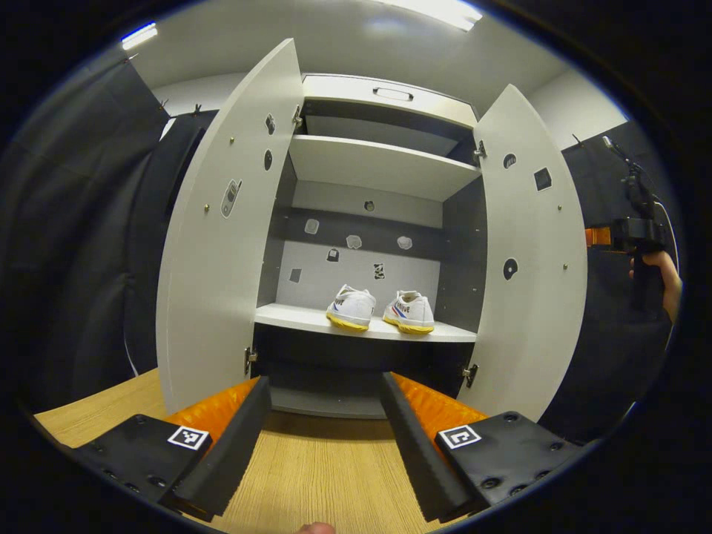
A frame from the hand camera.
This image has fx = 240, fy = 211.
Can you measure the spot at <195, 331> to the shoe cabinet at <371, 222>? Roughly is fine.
639 mm
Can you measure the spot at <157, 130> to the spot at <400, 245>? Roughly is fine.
1389 mm
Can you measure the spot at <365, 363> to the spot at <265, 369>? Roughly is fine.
305 mm
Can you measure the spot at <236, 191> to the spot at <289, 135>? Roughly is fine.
305 mm
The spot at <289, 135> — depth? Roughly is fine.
465 mm
